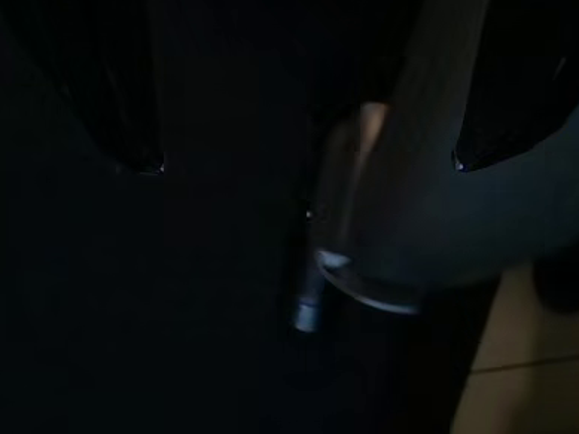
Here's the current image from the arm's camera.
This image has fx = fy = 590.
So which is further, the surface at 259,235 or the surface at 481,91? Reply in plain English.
I'd go with the surface at 259,235.
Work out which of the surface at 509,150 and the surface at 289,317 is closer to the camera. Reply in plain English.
Closer: the surface at 509,150
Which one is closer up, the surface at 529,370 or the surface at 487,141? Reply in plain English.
The surface at 487,141 is nearer the lens.
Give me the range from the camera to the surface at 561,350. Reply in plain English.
That's 62.0 cm.
